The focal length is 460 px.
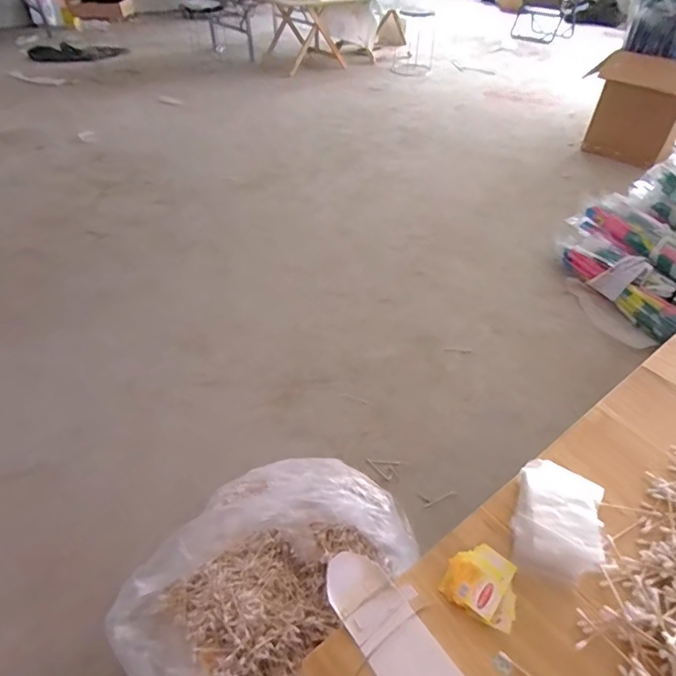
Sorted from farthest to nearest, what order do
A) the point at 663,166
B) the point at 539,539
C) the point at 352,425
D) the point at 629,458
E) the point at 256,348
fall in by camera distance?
the point at 663,166 → the point at 256,348 → the point at 352,425 → the point at 629,458 → the point at 539,539

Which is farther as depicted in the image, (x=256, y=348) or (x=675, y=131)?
(x=675, y=131)

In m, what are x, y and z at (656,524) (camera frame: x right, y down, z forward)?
(0.338, 0.198, 0.496)

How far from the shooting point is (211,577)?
0.81m

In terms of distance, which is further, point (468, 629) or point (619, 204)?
point (619, 204)

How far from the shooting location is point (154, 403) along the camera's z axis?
4.309 ft

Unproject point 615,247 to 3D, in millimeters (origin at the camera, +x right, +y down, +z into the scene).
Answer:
(930, -304, 1547)

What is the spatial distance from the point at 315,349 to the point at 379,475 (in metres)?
0.43

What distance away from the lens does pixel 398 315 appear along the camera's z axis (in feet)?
5.46

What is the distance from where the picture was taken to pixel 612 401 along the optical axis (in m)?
0.62

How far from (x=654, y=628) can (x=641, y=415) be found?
10.56 inches

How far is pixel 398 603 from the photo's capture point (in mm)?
454

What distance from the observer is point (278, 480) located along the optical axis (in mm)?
932

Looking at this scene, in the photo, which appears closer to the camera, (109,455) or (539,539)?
(539,539)

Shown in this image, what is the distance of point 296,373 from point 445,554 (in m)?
0.87

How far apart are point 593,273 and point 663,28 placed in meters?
1.47

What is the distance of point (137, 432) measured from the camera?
1.25 meters

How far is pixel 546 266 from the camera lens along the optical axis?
5.355 feet

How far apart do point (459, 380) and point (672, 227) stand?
869 millimetres

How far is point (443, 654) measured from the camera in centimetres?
42.9

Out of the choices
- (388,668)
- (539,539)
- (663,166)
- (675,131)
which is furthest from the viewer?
(675,131)

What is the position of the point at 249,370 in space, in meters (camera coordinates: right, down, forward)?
(-0.259, 0.094, 1.357)

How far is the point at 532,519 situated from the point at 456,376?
0.83m
